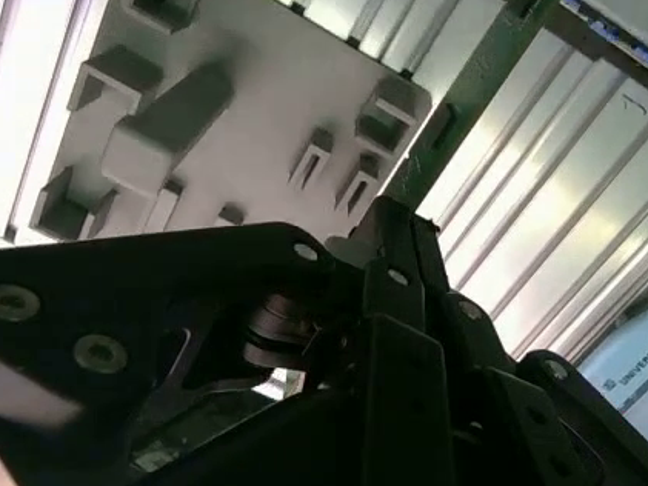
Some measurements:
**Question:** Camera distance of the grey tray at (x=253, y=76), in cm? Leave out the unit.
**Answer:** 40.1

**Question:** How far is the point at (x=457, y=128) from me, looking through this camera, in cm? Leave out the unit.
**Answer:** 16.7

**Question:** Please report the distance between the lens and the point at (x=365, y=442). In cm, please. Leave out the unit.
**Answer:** 7.4

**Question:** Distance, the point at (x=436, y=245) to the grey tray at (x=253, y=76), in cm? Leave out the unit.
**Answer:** 28.0

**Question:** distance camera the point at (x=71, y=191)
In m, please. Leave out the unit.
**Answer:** 0.452

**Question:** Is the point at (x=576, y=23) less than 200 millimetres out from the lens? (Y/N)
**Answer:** N

